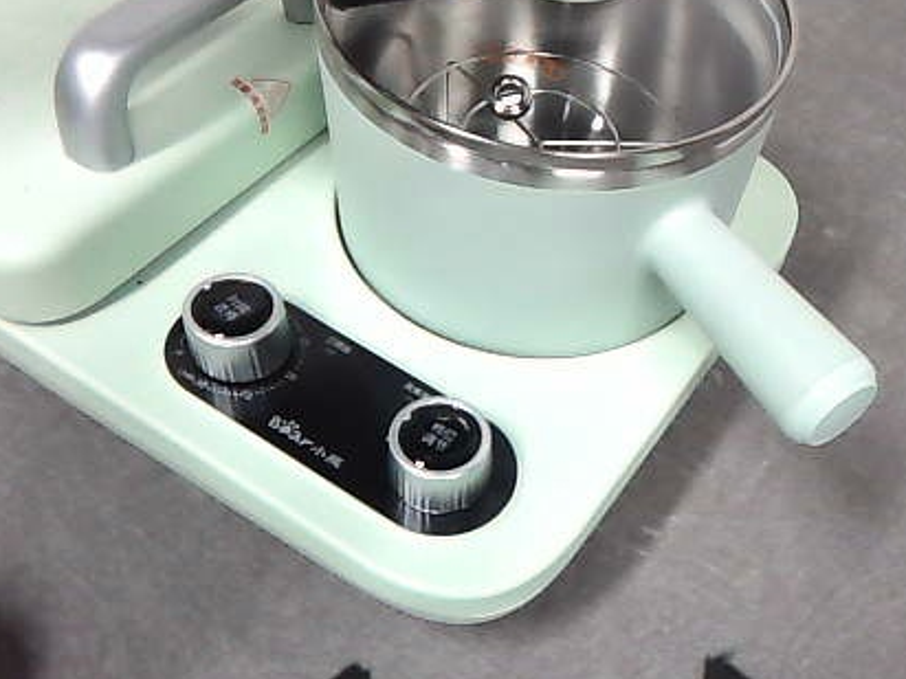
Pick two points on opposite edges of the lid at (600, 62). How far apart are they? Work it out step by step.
Real size: about 14.5 cm
Edge pixels: (337, 80), (791, 50)
Size in the image = sqrt((791 - 337)^2 + (80 - 50)^2) = 455 px
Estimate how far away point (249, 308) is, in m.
0.332
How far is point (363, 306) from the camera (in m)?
0.365
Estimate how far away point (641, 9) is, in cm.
35.5
